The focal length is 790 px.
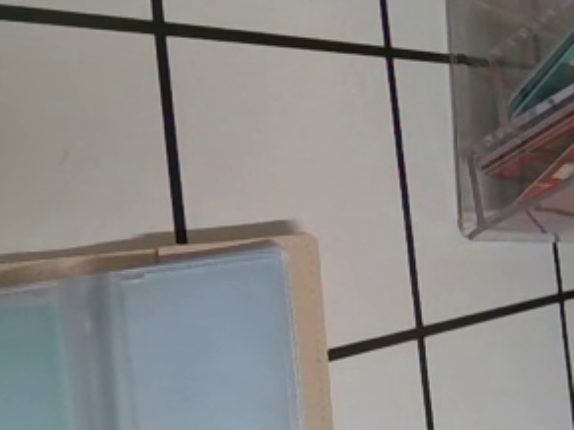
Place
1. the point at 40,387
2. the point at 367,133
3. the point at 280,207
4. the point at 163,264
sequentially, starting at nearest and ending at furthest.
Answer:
1. the point at 40,387
2. the point at 163,264
3. the point at 280,207
4. the point at 367,133

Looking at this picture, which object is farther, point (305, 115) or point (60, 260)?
point (305, 115)

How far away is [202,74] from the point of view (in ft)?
0.74

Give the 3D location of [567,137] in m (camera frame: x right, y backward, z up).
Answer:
(0.096, -0.284, 0.027)

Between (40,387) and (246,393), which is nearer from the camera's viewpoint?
(40,387)

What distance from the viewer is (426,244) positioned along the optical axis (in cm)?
28.9

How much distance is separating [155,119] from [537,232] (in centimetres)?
18.5

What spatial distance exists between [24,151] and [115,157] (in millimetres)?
26

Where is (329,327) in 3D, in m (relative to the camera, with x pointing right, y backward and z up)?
(0.013, -0.250, -0.036)

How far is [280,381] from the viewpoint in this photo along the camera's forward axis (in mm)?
224

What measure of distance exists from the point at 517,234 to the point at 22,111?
210 mm

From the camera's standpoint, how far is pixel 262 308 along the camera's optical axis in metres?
0.22

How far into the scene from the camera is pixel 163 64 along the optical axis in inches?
8.45

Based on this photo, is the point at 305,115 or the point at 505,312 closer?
the point at 305,115

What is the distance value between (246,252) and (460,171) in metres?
0.12

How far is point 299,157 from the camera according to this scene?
248 millimetres

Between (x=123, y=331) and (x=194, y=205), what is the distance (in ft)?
0.15

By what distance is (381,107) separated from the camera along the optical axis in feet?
0.91

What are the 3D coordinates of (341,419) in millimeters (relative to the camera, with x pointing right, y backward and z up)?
(17, -250, -65)

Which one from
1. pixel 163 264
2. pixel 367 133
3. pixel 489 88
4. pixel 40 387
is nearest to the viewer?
pixel 40 387

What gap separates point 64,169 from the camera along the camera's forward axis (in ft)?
0.62

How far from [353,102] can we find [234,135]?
0.06 metres

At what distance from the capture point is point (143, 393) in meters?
0.19
